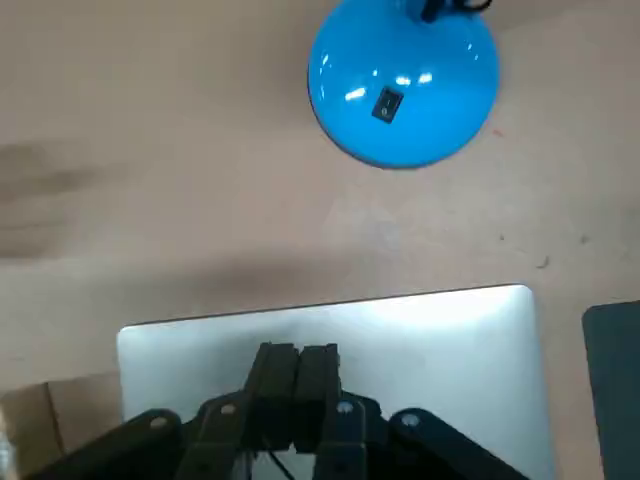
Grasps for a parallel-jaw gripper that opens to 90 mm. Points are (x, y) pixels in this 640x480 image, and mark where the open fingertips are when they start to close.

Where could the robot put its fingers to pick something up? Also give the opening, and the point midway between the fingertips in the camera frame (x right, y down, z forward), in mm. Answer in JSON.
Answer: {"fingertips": [[360, 101], [408, 123]], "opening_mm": 38, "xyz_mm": [43, -93, 273]}

